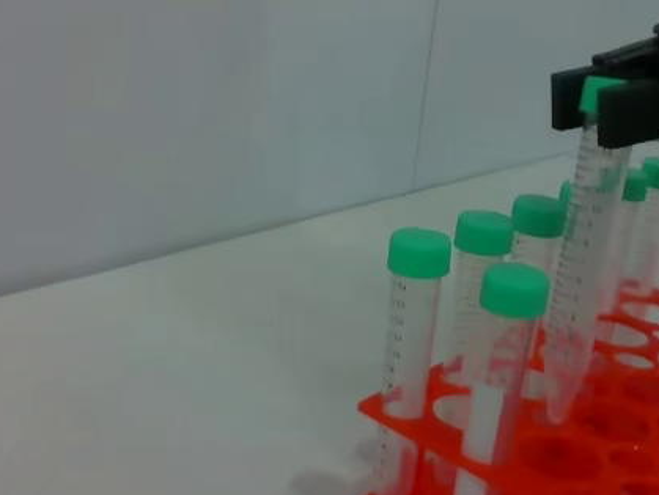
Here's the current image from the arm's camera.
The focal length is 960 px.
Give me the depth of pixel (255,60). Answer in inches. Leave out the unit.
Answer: 23.2
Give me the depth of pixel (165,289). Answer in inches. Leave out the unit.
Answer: 21.1
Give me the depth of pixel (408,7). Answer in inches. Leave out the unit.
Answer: 26.3
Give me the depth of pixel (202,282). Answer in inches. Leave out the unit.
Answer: 21.8
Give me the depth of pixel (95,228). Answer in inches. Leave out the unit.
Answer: 21.6
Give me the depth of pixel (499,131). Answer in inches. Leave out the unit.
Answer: 31.3
